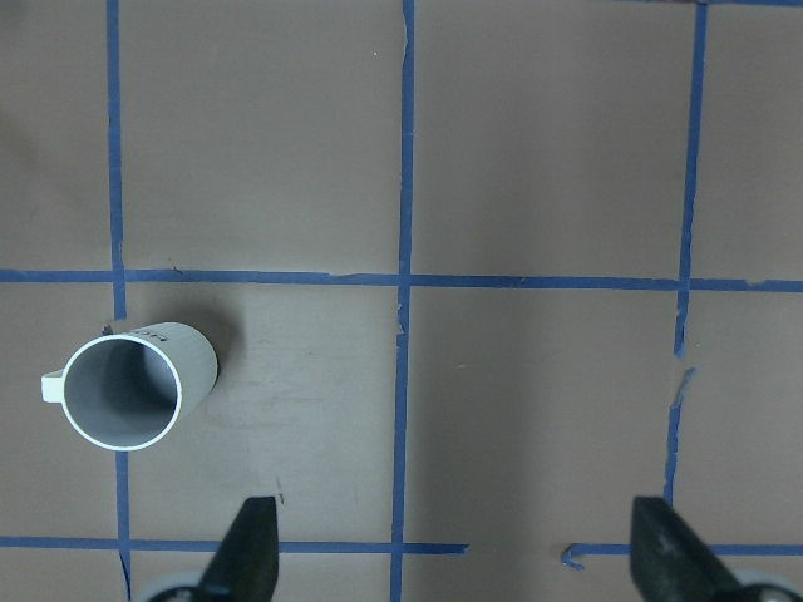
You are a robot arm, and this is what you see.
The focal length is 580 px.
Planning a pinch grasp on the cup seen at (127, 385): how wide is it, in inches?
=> 4.4
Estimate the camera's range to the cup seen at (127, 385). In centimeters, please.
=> 47.9
